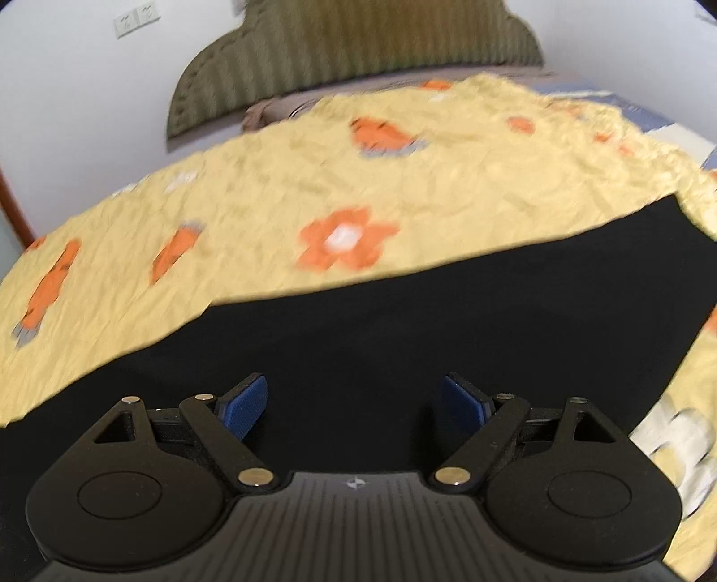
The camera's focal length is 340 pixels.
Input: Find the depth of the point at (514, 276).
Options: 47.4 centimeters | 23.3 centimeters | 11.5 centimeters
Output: 23.3 centimeters
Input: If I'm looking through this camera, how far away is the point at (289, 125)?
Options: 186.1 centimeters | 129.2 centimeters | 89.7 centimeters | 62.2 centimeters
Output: 62.2 centimeters
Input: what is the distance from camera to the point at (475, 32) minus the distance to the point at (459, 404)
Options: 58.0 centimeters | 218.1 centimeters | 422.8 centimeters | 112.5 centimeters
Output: 112.5 centimeters
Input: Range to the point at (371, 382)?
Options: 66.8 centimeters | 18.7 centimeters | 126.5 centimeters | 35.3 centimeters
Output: 18.7 centimeters
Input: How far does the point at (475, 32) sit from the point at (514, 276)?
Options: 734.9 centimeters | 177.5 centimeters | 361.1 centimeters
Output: 177.5 centimeters
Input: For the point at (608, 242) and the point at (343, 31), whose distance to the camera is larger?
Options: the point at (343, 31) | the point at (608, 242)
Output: the point at (343, 31)
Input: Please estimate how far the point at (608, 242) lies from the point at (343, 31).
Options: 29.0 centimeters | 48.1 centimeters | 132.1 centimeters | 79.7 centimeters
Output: 132.1 centimeters
